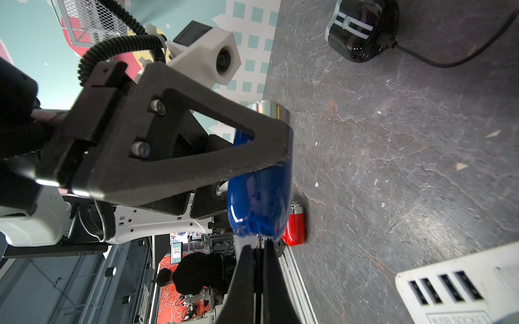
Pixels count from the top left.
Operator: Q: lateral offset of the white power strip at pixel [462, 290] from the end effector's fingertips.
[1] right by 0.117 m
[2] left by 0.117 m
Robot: 1
